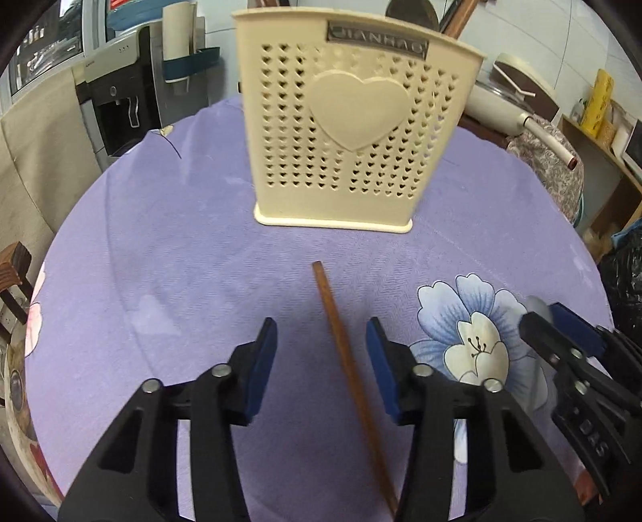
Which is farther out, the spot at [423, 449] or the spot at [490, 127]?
the spot at [490, 127]
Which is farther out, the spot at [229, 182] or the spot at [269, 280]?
the spot at [229, 182]
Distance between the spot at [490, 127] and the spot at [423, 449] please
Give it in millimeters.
762 mm
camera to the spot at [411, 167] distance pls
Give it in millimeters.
152 mm
